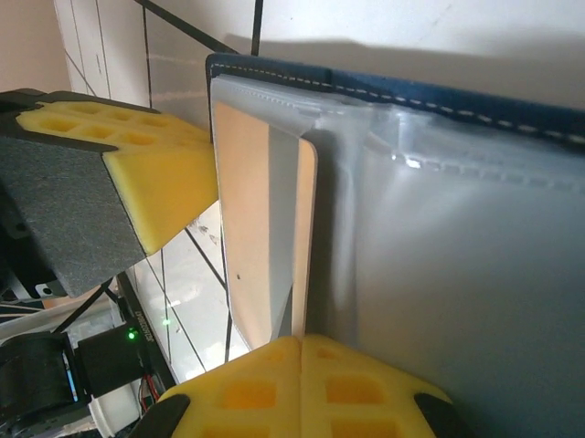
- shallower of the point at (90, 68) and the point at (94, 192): point at (94, 192)
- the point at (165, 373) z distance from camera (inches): 14
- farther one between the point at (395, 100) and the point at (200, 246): point at (200, 246)
